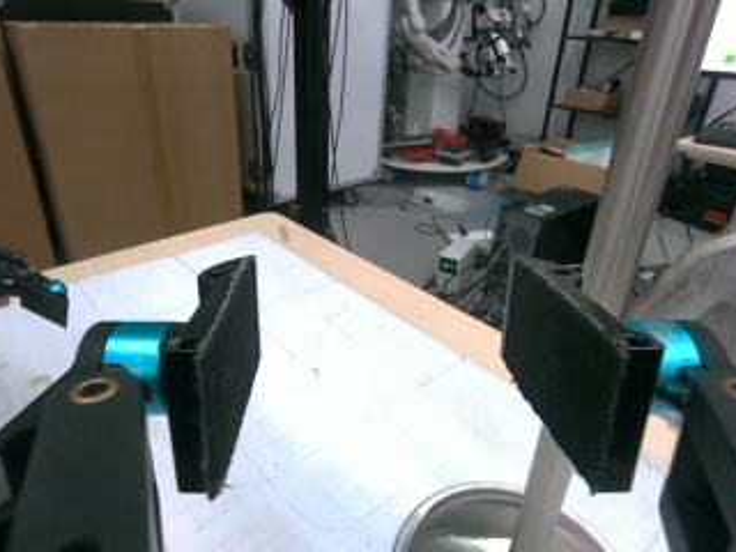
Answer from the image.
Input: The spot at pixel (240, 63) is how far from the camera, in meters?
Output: 2.081 meters
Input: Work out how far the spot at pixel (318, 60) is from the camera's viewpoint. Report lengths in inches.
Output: 56.0 inches
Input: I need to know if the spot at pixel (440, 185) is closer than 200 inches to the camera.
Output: yes
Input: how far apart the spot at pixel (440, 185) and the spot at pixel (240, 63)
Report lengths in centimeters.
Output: 142.4 centimeters
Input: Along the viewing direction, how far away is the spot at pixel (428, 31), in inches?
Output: 110.2 inches
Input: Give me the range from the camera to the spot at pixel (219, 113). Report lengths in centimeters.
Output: 196.8 centimeters
